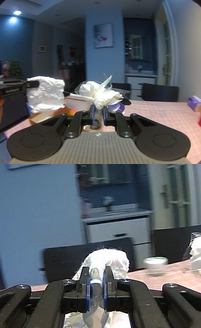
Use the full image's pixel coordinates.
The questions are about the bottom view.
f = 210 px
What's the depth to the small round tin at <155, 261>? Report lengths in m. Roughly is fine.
0.33 m
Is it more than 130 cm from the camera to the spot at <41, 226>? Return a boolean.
True
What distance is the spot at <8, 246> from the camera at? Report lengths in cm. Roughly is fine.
198 cm
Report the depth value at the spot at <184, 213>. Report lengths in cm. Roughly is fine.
178 cm
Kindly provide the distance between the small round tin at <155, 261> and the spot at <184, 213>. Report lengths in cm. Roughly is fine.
162 cm
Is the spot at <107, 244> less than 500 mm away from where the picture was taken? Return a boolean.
False
